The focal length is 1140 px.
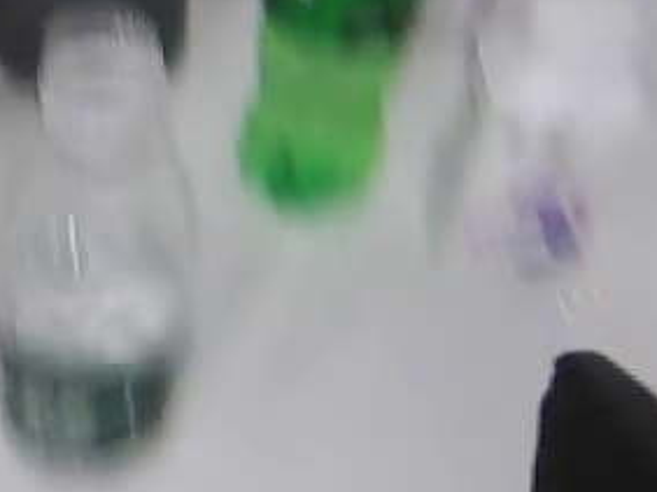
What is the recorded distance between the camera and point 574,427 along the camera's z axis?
0.364 feet

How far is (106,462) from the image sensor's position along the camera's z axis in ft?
1.119

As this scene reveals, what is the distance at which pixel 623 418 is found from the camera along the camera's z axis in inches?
4.09

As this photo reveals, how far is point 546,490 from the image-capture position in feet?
0.394

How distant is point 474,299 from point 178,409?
0.377 feet

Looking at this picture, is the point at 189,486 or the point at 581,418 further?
the point at 189,486

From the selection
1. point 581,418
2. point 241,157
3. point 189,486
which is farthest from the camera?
point 241,157

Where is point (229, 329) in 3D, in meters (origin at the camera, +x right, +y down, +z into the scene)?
(-0.034, 0.029, 0.388)

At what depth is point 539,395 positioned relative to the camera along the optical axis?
387 millimetres

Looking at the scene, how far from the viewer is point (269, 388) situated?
1.228 feet

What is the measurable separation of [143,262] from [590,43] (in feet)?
0.562

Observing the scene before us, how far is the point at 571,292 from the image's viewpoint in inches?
16.47

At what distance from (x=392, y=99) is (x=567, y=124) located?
0.113 m

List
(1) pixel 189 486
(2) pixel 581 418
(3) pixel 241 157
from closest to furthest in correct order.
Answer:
(2) pixel 581 418
(1) pixel 189 486
(3) pixel 241 157

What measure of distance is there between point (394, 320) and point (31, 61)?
183mm

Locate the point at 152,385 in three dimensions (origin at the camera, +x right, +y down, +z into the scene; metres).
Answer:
(-0.049, 0.039, 0.314)

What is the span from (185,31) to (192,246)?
0.122 m

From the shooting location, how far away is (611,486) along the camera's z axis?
103 mm

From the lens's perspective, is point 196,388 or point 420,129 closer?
point 196,388

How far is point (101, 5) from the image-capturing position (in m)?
0.444

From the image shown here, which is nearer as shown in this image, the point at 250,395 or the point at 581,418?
the point at 581,418

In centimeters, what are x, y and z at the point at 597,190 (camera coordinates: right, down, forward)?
(10.6, -2.2, 46.1)

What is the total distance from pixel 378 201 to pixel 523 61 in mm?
85
